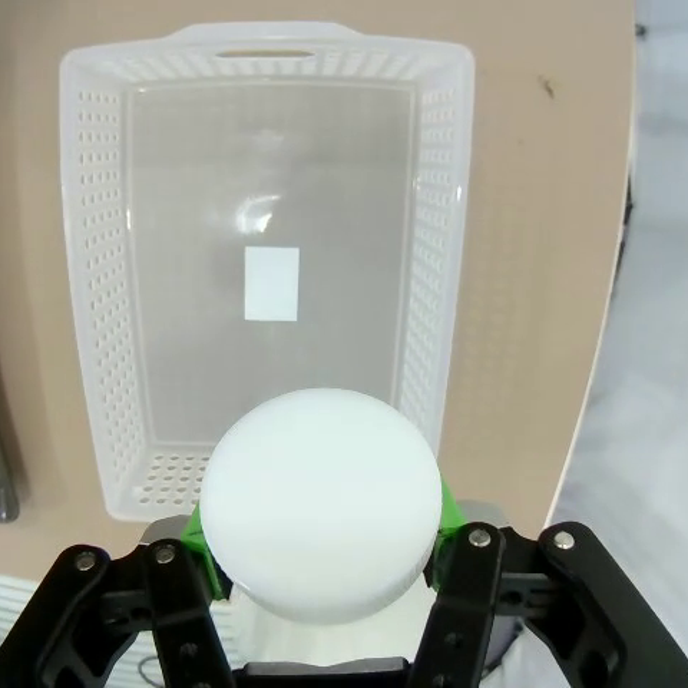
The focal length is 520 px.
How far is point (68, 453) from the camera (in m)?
0.384
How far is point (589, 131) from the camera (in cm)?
30.8
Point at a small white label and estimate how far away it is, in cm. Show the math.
Location: (273, 281)
Opposite edges: (271, 247), (271, 321)
Apparent span = 321 - 247 = 74 px
True span: about 5.0 cm
Depth = focal length * true span / apparent span = 520 * 5.0 / 74 = 35.1 cm
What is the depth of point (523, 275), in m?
0.347
